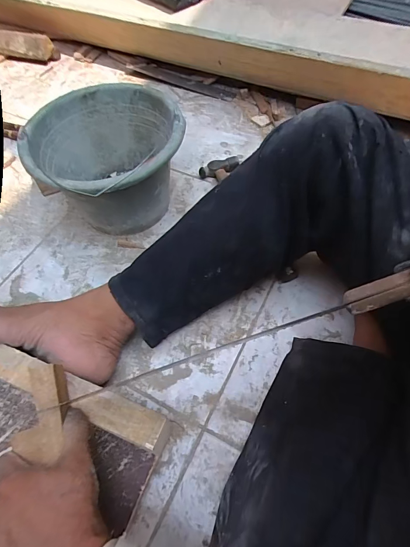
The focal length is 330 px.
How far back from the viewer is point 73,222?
609 mm

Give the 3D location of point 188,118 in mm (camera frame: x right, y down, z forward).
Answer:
(-37, -357, 765)

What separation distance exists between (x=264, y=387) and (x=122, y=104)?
0.52 m

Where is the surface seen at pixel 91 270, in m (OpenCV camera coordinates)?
(-0.191, -0.005, 0.558)

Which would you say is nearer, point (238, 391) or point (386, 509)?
point (386, 509)

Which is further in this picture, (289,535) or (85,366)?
(85,366)

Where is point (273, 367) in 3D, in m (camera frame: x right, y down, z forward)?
(0.095, 0.132, 0.461)

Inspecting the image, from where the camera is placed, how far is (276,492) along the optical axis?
0.32 meters

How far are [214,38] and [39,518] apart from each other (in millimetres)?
823

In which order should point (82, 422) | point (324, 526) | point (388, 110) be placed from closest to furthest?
1. point (324, 526)
2. point (82, 422)
3. point (388, 110)

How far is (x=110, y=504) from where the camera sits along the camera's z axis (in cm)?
36.5

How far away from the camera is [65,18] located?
0.85m

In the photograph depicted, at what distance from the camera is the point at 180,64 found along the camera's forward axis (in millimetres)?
833

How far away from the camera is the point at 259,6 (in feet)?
2.59

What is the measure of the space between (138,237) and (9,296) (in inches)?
9.05

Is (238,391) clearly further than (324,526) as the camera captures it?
Yes

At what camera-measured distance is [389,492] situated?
0.999ft

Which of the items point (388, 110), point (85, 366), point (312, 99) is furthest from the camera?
point (312, 99)

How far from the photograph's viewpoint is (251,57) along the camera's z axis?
2.258 ft

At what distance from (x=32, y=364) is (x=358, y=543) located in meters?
0.38

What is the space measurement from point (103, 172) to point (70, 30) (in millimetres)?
543

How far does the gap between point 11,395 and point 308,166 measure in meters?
0.47

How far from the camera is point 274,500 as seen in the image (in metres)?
0.32
